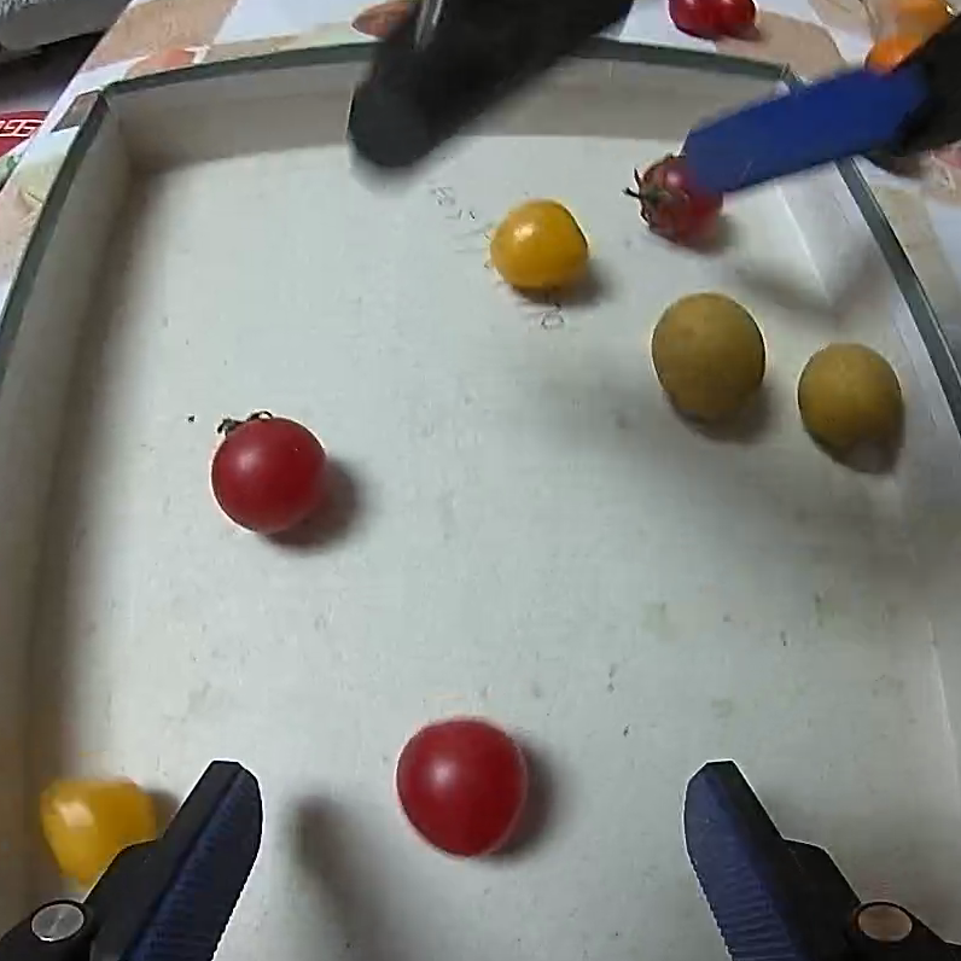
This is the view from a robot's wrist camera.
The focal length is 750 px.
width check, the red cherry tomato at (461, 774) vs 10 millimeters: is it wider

Yes

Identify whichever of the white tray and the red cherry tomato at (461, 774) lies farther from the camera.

white tray

